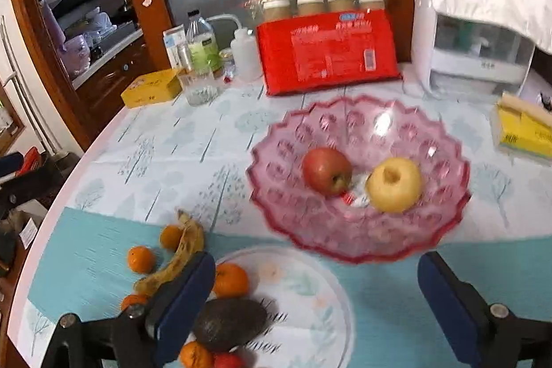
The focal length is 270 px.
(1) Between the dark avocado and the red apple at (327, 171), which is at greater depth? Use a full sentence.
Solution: Of the two, the dark avocado and the red apple at (327, 171), the farther is the red apple.
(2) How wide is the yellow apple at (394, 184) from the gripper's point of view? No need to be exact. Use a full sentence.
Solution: Edge to edge, the yellow apple at (394, 184) spans 71 mm.
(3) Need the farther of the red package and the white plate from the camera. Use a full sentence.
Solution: Given the red package and the white plate, the farther one from the lens is the red package.
